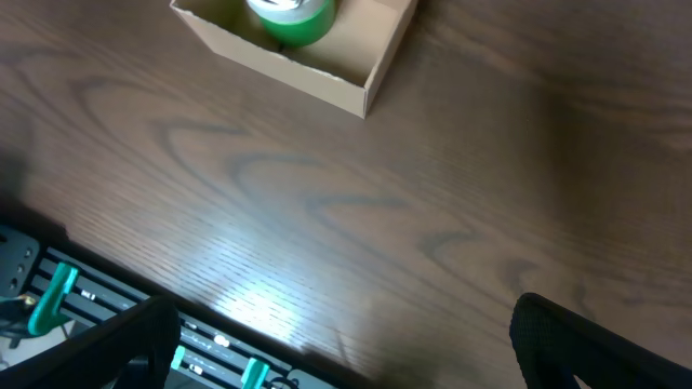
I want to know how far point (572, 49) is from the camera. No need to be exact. around 15 inches
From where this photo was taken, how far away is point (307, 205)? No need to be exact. around 15 inches
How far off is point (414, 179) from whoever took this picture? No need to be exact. around 15 inches
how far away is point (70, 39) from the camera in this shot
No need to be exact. around 16 inches
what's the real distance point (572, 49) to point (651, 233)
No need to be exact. around 9 inches
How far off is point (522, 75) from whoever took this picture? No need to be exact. around 15 inches
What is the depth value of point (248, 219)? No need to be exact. around 16 inches
